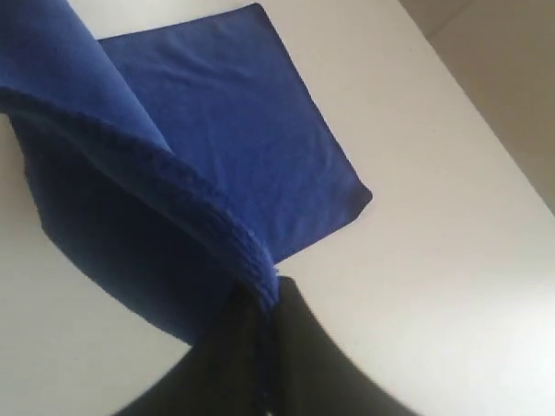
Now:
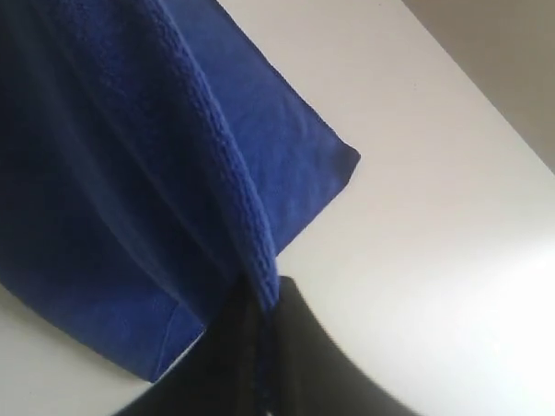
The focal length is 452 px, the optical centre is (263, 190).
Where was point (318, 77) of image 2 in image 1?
[350, 118]
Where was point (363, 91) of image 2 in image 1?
[388, 137]
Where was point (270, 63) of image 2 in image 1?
[310, 97]
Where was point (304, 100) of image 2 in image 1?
[333, 136]
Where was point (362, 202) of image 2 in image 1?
[366, 235]
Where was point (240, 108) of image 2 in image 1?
[276, 132]
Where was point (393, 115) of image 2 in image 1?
[411, 164]
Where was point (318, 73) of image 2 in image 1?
[351, 114]
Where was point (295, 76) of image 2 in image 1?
[330, 113]
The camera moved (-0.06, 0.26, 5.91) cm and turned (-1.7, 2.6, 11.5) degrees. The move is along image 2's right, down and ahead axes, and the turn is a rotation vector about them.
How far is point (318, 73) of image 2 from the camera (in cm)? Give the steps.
In image 1: (351, 114)
Lens distortion: small
Without the rotation = (351, 114) rotated by (1.7, -2.6, -11.5) degrees = (312, 87)
Shift in y = 87 - 73 = 14 px
Pixels from centre = 87 - 190 = -103 px
Depth = (focal length * move down - pixels from centre * move ahead) / shift = (452 * 0.26 - (-103) * 5.91) / 14 = (117.52 - (-608.73)) / 14 = 726.25 / 14 = 51.9 cm
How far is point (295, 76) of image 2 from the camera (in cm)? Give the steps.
In image 1: (330, 113)
Lens distortion: small
Without the rotation = (330, 113) rotated by (1.7, -2.6, -11.5) degrees = (292, 90)
Shift in y = 90 - 76 = 14 px
Pixels from centre = 90 - 190 = -100 px
Depth = (focal length * move down - pixels from centre * move ahead) / shift = (452 * 0.26 - (-100) * 5.91) / 14 = (117.52 - (-591)) / 14 = 708.52 / 14 = 50.6 cm
